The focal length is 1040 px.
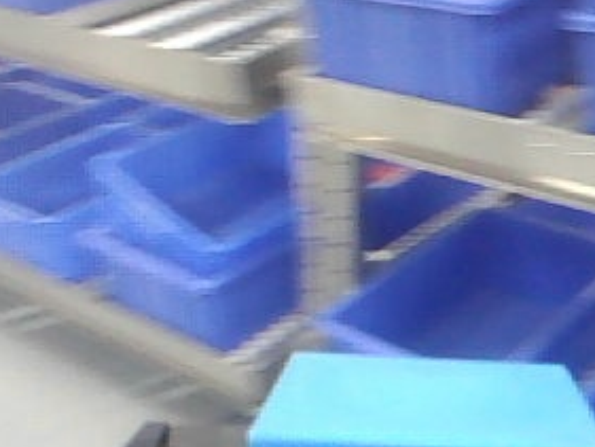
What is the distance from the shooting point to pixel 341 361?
0.115 metres

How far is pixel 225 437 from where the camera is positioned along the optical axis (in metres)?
0.109

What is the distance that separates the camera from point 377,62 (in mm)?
1318

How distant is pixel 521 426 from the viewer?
0.095 metres

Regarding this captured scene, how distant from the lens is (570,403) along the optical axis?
0.102 meters

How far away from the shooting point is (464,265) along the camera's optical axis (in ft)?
6.699

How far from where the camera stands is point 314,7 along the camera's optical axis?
4.419ft

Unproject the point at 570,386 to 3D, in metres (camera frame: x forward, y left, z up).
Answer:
(0.108, -0.029, -0.017)

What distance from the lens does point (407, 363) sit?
114mm

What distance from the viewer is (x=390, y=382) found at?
107 mm
